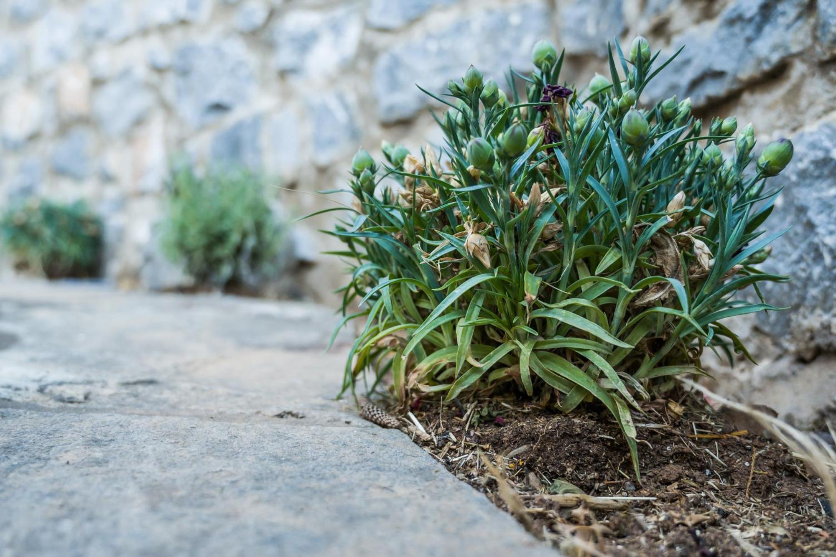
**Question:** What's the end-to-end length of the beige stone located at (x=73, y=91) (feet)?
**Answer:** 0.5 feet

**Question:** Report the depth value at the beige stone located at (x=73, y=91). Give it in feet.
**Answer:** 8.7 feet

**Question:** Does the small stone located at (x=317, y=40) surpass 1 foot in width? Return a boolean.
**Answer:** false

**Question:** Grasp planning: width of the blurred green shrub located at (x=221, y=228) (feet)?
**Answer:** 1.1 feet

